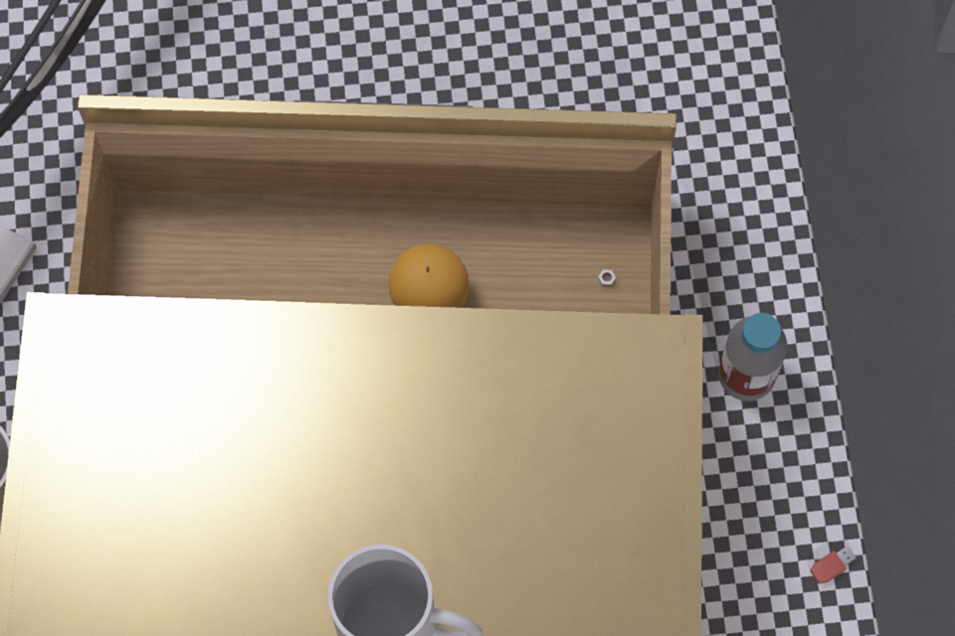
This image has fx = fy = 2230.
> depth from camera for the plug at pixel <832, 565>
Around 1.83 m
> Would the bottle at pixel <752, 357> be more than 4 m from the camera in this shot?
No
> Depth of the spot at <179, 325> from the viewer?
Around 1.72 m
